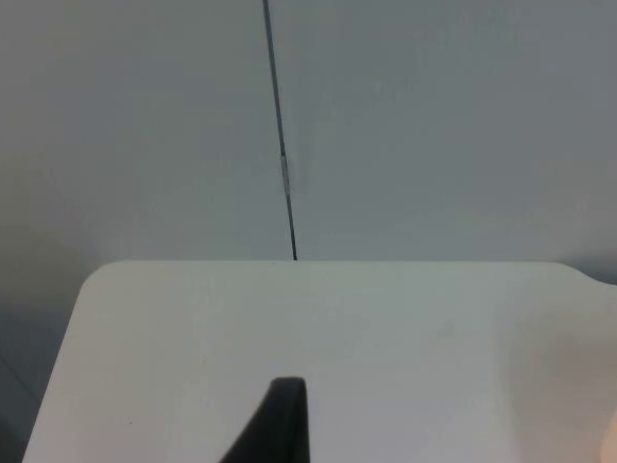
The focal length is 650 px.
Looking at this photo, what's the depth of the grey partition wall at [456, 110]? Answer in a sentence.

Seen from the camera, the grey partition wall at [456, 110] lies at a depth of 52.1 cm.

How much distance separates the camera from the spot at [559, 80]? Answer in a sentence.

Seen from the camera, the spot at [559, 80] lies at a depth of 49.6 cm.

Find the real distance, not the image one, between the grey partition wall at [456, 110] and the white counter at [297, 323]. Answer in a sentence.

As the crow flies, the grey partition wall at [456, 110] to the white counter at [297, 323] is 24.5 cm.

How far does the spot at [559, 80] sit from the spot at [380, 417]? Answer in a sentence.

A string stretched from the spot at [380, 417] to the spot at [559, 80] would measure 30.6 cm.

